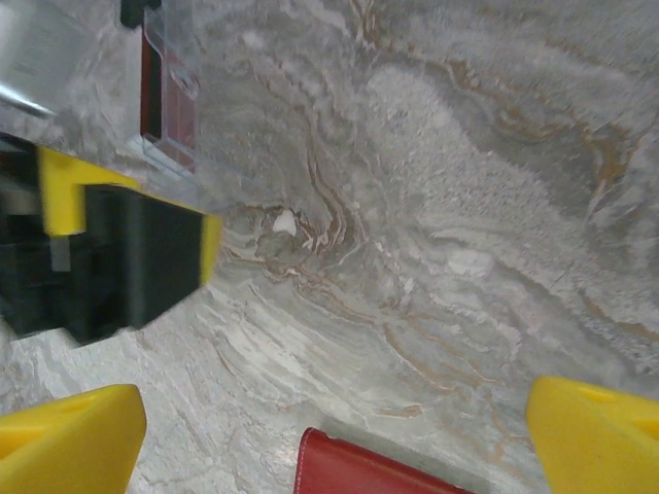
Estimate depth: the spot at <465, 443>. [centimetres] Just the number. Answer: 20.7
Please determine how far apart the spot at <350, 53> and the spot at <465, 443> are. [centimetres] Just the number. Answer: 26.7
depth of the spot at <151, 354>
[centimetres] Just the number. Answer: 33.6
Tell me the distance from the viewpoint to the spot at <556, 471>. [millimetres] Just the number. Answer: 84
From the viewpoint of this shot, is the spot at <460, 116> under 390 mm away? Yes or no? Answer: yes
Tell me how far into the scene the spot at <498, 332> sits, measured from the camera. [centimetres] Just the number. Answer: 21.1
